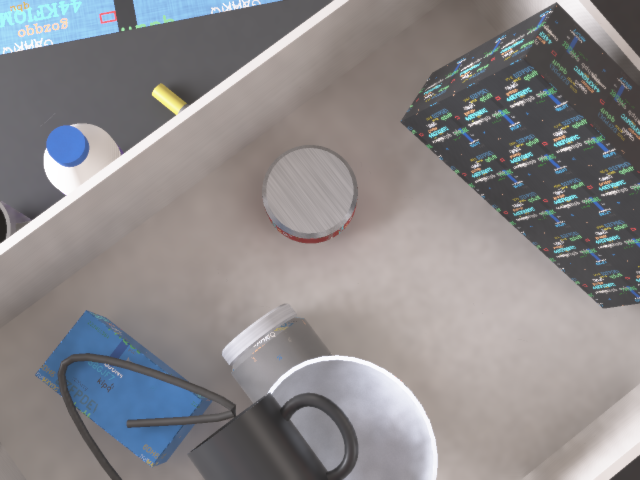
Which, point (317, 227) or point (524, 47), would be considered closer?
point (524, 47)

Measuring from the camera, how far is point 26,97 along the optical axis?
0.90 m

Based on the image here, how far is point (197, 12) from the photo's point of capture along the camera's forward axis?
1.66m

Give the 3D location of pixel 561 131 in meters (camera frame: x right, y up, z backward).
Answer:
(0.171, 0.077, -0.679)

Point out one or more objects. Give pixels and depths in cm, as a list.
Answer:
- bowl [372, 414]: 74.5 cm
- box [122, 388]: 77.6 cm

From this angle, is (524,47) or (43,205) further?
(43,205)

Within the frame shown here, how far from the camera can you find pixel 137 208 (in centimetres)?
82.5

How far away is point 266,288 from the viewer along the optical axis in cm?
86.3

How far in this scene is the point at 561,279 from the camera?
86.3 cm

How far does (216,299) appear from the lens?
862 millimetres

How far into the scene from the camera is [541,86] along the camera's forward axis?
0.65 metres

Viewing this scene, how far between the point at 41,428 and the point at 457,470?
368 millimetres

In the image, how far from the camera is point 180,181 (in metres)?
0.84

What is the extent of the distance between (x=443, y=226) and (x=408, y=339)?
10.8 centimetres

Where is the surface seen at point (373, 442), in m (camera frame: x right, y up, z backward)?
(0.042, -0.158, -0.747)

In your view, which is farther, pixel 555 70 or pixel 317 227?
pixel 317 227

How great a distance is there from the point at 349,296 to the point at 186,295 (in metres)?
0.15

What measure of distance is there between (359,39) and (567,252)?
10.08 inches
